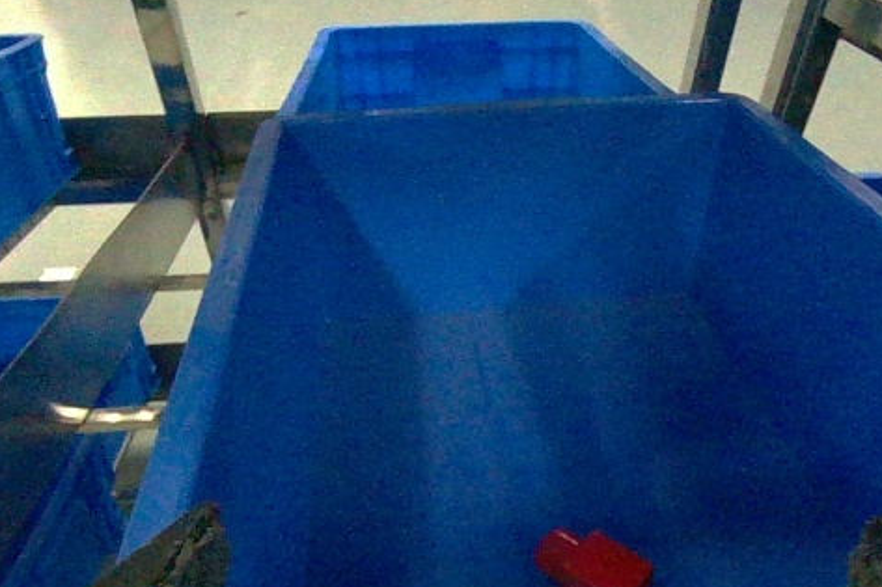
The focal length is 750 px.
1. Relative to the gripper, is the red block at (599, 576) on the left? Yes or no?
no
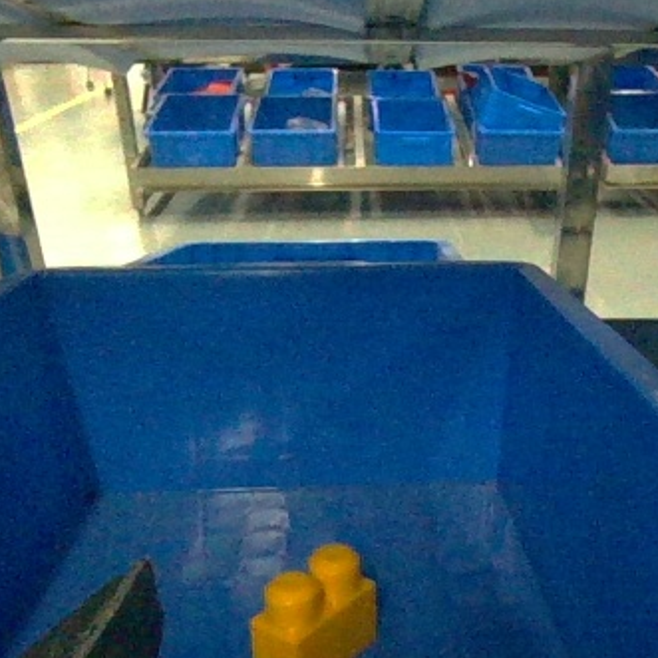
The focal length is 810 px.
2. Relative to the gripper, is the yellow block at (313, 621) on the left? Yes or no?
yes
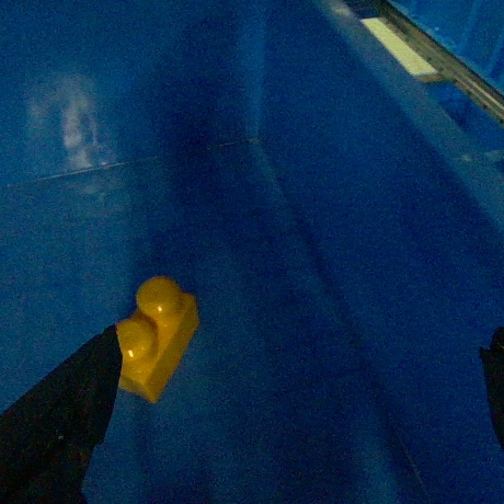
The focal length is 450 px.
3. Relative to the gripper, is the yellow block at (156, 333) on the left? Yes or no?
yes
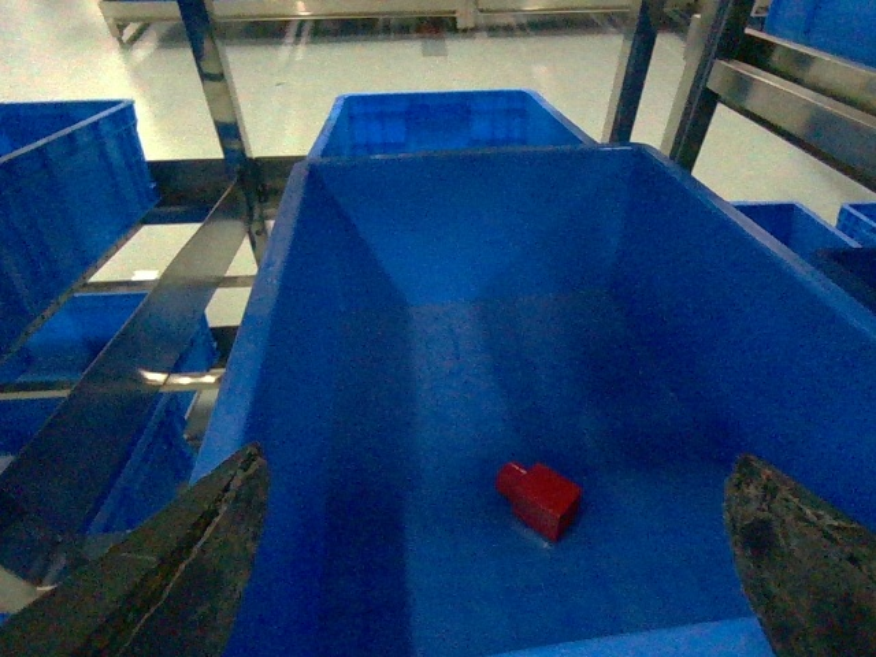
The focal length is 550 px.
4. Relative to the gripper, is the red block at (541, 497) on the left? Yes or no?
no
